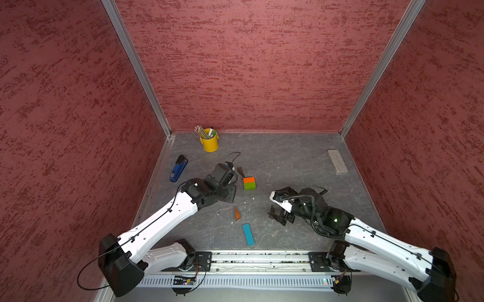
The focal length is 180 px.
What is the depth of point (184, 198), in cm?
49.3
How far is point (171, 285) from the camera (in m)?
0.71
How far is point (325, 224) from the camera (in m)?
0.56
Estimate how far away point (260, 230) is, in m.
0.84
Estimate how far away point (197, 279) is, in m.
0.72
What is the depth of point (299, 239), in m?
0.82
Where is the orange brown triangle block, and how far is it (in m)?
(238, 216), 0.851 m
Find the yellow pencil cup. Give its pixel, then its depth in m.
(210, 144), 1.099 m
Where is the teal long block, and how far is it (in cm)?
(247, 228), 83.4 cm
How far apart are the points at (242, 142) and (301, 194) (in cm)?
64.8
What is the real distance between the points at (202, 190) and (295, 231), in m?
0.54
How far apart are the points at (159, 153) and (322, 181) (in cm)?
100.8
